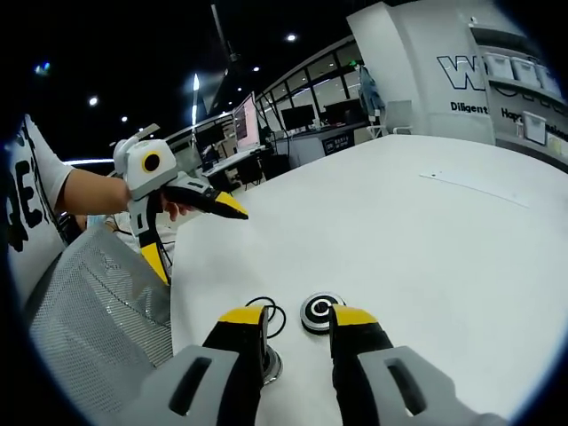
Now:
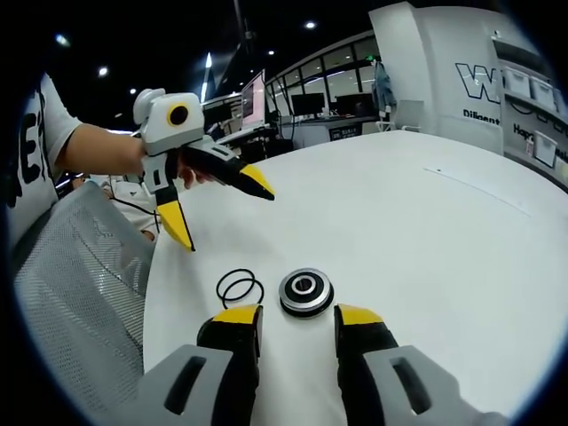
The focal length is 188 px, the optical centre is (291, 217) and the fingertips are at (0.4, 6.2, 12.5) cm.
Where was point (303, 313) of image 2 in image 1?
[321, 331]
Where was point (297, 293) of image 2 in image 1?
[316, 315]
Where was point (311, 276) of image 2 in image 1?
[327, 299]
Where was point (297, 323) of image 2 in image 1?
[317, 340]
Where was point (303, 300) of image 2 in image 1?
[322, 321]
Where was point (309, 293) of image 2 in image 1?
[326, 314]
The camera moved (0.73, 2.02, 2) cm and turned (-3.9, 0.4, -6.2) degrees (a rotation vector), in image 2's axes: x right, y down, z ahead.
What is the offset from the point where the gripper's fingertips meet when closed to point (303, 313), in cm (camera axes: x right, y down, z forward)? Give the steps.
Match in image 1: (321, 331)
Lens distortion: too large to triangulate
Depth by eye ≈ 13.1 cm
Right of the camera ≈ 0.8 cm
Down from the camera ≈ 7.4 cm
Offset = (right, down, depth) - fingertips = (0.8, 7.4, 13.1) - (0.4, 6.2, 12.5) = (0.4, 1.2, 0.6) cm
Between the fingers? maybe
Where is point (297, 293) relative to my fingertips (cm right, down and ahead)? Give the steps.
Match in image 1: (316, 315)
Lens distortion: small
With the camera's turn undone = (316, 315) rotated by (3.9, -0.4, 6.2) degrees = (304, 301)
Shift in y = 301 - 293 = 8 px, too small to triangulate
Depth by eye ≈ 13.6 cm
Right of the camera ≈ 0.4 cm
Down from the camera ≈ 5.8 cm
Offset = (right, down, depth) - fingertips = (0.4, 5.8, 13.6) - (0.4, 6.2, 12.5) = (0.0, -0.4, 1.1) cm
Between the fingers? maybe
